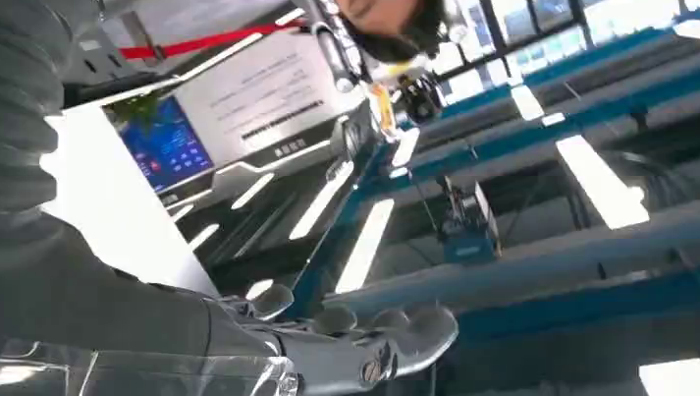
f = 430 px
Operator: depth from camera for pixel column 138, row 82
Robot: 1.41 meters
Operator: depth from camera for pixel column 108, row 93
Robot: 1.30 meters
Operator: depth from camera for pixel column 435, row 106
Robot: 2.18 meters
